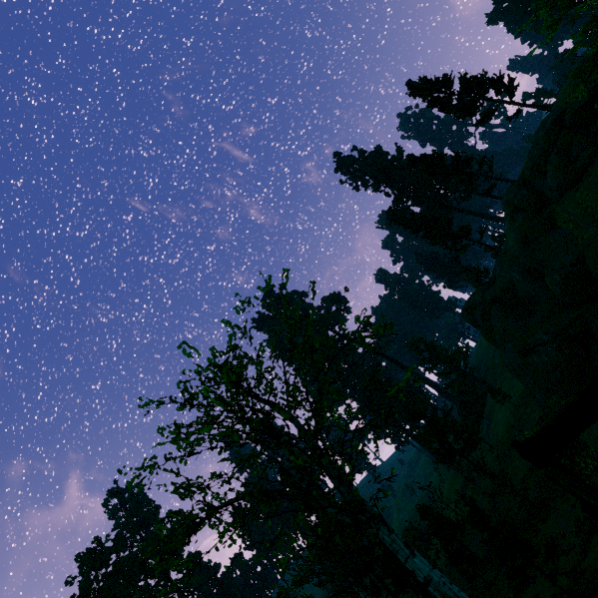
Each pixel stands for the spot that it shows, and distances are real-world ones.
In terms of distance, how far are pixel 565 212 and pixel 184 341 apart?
3424 cm

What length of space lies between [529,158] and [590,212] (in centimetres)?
793

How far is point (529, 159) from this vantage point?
3064 centimetres

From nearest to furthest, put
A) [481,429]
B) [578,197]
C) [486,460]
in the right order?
1. [578,197]
2. [486,460]
3. [481,429]

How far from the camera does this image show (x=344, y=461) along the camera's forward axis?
34.3ft

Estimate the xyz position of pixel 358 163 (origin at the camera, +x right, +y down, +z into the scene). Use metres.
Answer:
(13.04, -29.53, 69.92)

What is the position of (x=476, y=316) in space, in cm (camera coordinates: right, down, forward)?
(2266, 231, 4040)

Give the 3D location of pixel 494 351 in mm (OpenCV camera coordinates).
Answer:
(37619, 10199, 60748)

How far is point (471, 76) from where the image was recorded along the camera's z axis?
112 ft

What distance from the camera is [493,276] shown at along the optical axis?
41055 mm

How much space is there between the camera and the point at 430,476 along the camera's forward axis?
257ft

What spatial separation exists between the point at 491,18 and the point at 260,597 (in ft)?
479

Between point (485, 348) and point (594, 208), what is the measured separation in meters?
46.8

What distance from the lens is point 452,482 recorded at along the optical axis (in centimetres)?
6042

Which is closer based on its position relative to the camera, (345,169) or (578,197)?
(578,197)

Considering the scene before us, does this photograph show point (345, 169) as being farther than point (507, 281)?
Yes

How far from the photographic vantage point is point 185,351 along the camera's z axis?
11487 millimetres

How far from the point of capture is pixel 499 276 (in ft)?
121

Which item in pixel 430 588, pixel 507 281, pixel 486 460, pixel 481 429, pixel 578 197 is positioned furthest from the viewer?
pixel 481 429

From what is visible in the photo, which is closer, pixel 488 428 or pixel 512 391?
pixel 512 391

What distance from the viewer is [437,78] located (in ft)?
120

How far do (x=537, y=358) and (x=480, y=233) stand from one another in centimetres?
2469

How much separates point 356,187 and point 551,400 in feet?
181
